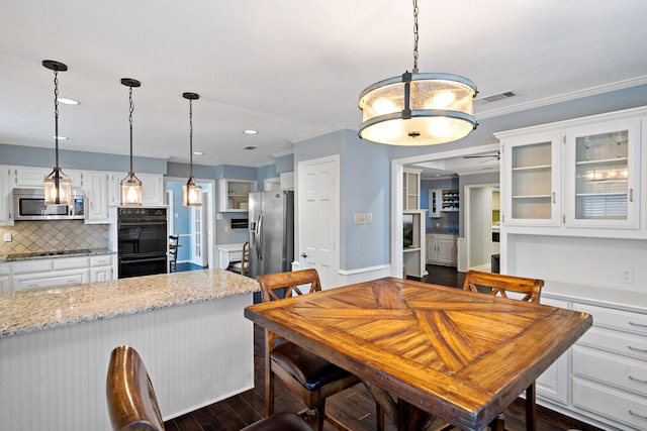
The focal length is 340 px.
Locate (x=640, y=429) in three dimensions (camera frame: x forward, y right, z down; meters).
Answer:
(2.12, 1.98, 1.34)

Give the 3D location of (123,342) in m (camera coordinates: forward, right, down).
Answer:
(2.16, -1.27, 0.81)

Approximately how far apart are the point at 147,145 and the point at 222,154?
1213mm

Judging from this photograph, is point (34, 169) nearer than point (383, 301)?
No

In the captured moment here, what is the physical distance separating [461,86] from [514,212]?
1986mm

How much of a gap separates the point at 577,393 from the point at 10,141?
6686 millimetres

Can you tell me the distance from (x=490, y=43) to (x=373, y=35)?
2.35 feet

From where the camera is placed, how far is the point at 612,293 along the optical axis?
252 centimetres

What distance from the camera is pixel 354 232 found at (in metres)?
3.87

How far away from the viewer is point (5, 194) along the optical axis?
4363 mm

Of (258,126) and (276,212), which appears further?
(276,212)

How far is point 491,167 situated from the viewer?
676cm

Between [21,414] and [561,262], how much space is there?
3.90m

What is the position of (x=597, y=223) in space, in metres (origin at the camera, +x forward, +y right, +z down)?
(2.47, 2.00, 0.06)

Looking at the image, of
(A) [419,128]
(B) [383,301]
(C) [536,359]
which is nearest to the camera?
(C) [536,359]

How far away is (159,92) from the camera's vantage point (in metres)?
2.79

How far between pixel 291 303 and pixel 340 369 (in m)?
0.42

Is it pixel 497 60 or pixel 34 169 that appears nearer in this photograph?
pixel 497 60

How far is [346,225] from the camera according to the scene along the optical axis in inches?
150

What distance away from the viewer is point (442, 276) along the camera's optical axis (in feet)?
24.0

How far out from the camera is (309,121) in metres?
3.69

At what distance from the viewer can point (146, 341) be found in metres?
2.22

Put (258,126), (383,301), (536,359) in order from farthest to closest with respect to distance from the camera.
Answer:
(258,126)
(383,301)
(536,359)
